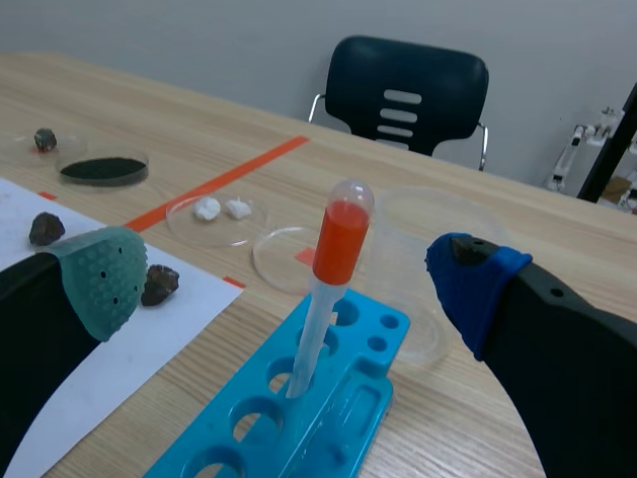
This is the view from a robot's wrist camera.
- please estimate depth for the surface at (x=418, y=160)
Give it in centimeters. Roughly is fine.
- Its depth is about 56 centimeters.
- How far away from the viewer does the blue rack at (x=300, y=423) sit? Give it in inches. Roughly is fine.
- The blue rack at (x=300, y=423) sits about 5 inches away.
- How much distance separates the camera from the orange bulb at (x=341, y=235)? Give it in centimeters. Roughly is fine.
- Estimated at 10 centimeters.
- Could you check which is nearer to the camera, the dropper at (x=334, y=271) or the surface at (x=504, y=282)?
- The surface at (x=504, y=282).
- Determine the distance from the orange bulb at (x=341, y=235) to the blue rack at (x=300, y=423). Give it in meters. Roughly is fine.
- Estimated: 0.08 meters.
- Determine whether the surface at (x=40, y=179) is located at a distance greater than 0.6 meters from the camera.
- nope
